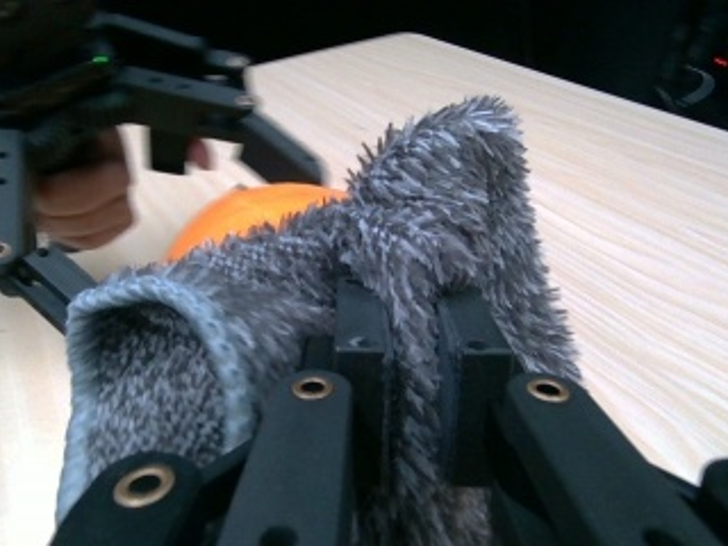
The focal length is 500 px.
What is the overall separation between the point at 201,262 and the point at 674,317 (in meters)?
0.27

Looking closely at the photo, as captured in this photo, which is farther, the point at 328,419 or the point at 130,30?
the point at 130,30

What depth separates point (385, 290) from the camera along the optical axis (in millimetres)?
89

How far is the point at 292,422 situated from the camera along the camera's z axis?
0.06 m

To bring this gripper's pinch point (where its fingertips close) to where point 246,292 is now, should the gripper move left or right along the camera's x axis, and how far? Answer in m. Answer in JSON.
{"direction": "left", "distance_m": 0.028}

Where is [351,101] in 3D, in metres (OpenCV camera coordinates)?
(-0.013, -0.179, 0.516)

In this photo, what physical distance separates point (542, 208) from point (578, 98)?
0.23 m

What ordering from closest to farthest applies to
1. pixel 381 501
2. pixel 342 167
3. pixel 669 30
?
pixel 381 501 → pixel 342 167 → pixel 669 30

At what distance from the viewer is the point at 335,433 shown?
60 millimetres

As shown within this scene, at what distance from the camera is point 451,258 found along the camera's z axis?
9.2 centimetres

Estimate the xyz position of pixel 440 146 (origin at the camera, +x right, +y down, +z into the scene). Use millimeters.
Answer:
(15, -25, 98)

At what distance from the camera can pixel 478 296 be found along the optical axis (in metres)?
0.09

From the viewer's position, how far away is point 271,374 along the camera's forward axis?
0.09 meters

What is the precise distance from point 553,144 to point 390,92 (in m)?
0.19

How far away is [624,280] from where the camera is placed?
0.29 metres

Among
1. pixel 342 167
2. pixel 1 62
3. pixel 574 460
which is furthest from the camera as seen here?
pixel 342 167

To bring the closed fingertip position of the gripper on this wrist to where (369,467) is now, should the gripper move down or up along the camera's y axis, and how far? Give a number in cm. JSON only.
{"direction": "down", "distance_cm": 2.3}

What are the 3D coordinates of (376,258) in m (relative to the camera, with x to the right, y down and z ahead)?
(0.002, -0.003, 0.091)

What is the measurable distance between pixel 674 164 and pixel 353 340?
42.5cm

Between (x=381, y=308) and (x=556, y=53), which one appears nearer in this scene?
(x=381, y=308)

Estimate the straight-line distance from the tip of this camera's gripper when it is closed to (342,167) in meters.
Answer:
0.30

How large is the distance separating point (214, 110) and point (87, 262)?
0.16m

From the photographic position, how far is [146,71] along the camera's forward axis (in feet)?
0.68

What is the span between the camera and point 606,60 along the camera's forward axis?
4.821 feet

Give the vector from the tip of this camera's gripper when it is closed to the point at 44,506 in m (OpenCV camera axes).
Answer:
(-0.132, 0.086, 0.078)

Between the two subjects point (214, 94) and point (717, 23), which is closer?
point (214, 94)

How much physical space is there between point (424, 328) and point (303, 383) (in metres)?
0.03
